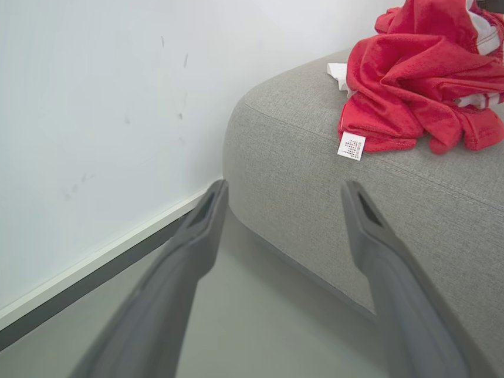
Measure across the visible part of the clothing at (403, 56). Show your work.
True size ≈ 16.3 cm
Endpoints: (349, 55), (503, 60)
Apparent size = sqrt((503 - 349)^2 + (60 - 55)^2) = 154 px
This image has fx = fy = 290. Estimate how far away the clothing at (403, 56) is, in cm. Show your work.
Distance = focal length * true size / apparent size = 290 * 16.3 / 154 = 30.7 cm
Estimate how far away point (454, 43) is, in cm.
28.7
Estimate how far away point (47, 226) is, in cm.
40.9
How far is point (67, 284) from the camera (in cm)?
45.6
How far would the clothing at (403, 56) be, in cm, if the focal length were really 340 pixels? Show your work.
Distance = focal length * true size / apparent size = 340 * 16.3 / 154 = 36.0 cm
